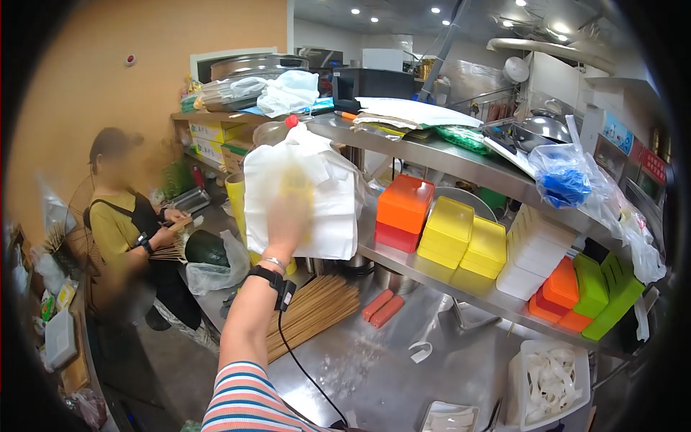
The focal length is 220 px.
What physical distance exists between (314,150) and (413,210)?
0.267m

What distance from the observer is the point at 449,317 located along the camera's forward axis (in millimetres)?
678

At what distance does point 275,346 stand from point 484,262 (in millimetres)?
626

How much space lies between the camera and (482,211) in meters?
1.669

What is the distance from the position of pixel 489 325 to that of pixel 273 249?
820mm

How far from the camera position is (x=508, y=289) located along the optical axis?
1.346 ft

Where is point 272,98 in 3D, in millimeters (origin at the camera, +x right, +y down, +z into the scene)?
(-185, -309, 508)

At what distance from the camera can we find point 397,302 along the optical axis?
0.683 metres

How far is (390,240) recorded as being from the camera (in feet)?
1.854

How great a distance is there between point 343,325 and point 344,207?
1.427ft

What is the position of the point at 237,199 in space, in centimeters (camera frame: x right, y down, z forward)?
(-30.8, -4.9, 60.1)

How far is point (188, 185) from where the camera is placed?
1.273 metres

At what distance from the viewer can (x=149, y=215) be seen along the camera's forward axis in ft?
2.325

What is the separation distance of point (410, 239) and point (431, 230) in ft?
0.210

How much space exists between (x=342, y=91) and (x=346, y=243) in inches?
15.27

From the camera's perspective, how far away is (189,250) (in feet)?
2.288

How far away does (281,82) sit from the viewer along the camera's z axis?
541mm

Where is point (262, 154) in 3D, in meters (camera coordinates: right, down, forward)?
(-0.184, -0.142, 0.478)
